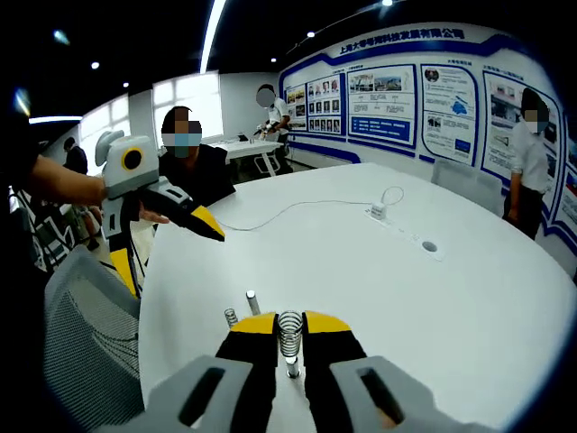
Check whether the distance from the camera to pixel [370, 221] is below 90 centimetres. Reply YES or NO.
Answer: YES
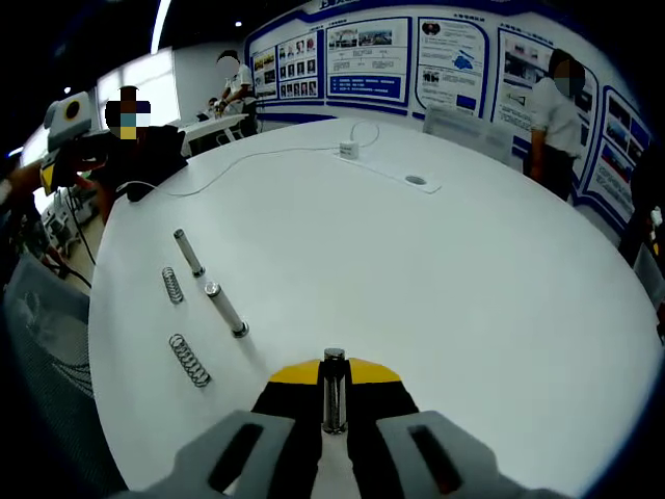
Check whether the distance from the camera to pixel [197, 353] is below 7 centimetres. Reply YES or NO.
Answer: NO
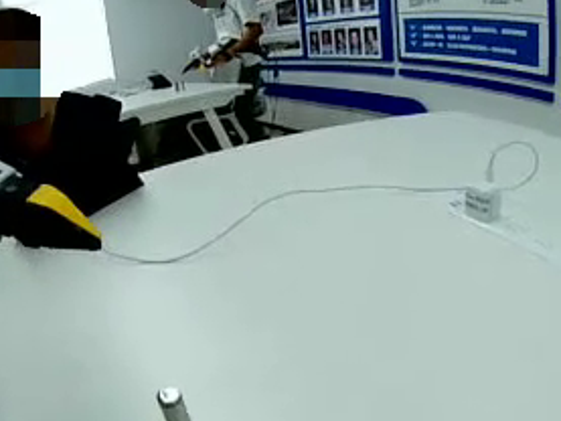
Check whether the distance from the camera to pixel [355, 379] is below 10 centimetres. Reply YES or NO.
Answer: NO
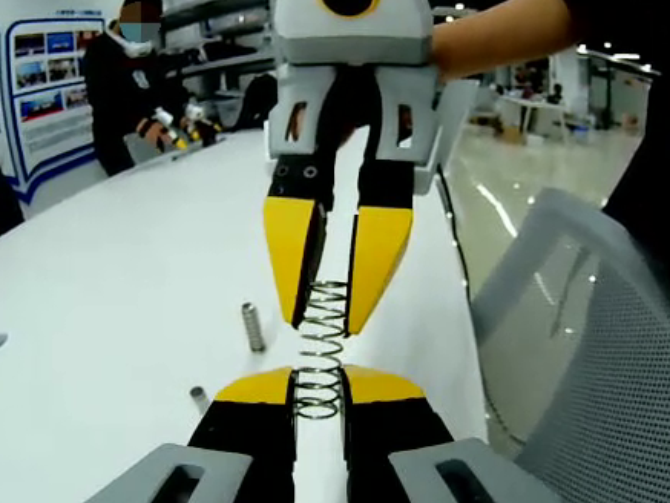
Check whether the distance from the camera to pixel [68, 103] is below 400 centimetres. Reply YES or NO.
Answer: YES
